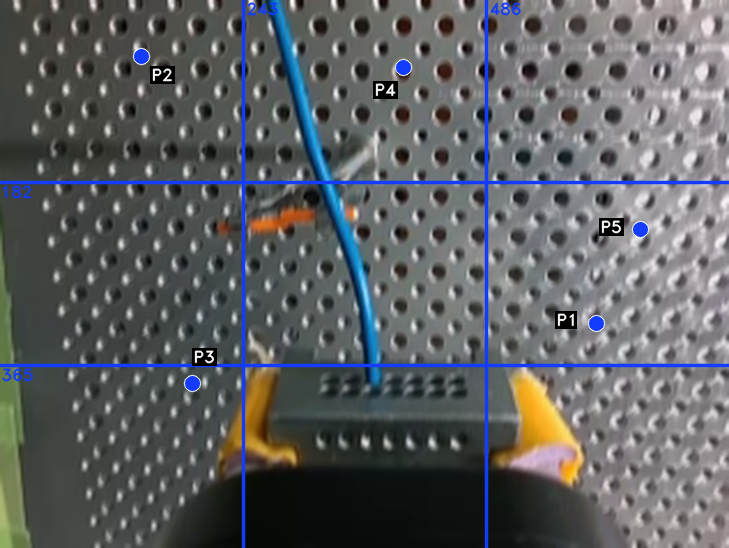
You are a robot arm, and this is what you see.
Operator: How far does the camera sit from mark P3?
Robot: 40.0 cm
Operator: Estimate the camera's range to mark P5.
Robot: 34.1 cm
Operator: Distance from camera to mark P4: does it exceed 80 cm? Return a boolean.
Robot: false
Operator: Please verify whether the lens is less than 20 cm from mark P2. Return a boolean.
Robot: false
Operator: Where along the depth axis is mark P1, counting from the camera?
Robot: 35.7 cm
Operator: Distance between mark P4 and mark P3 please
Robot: 21.0 cm
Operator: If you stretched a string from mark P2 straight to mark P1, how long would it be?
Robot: 26.7 cm
